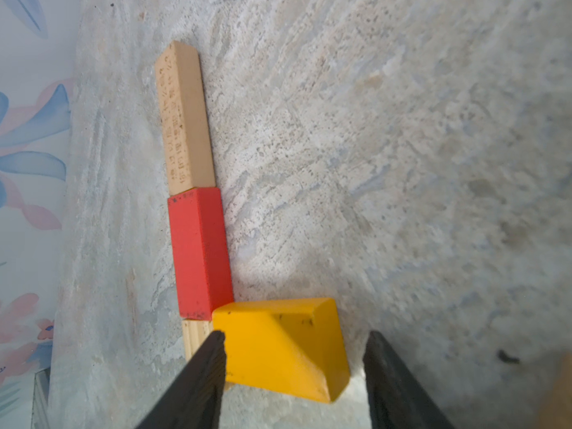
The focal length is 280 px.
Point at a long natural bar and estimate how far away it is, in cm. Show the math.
Location: (185, 117)
Opposite edges: (174, 40), (192, 188)
Span in the image = √((192 - 174)² + (188 - 40)²) = 149 px
True span ≈ 7.4 cm
Distance = focal length × true span / span in the image = 280 × 7.4 / 149 = 13.9 cm
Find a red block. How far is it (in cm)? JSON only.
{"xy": [199, 253], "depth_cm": 13.4}
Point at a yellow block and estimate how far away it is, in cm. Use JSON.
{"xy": [283, 343], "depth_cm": 10.2}
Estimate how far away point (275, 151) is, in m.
0.124
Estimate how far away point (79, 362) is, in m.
0.296
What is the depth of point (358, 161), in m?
0.100
